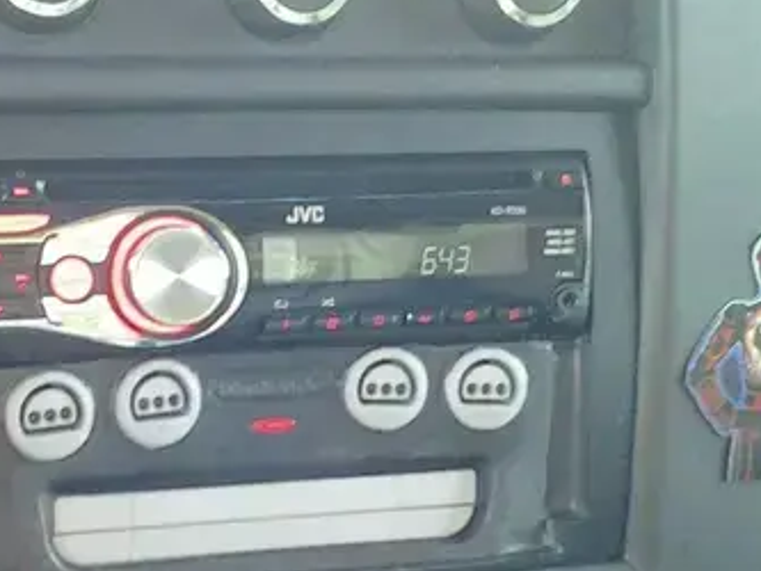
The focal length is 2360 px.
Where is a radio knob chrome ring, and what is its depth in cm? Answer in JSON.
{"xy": [172, 277], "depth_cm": 65.2}
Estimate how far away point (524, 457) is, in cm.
70.4
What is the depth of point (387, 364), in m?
0.68
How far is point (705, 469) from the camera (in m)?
0.71
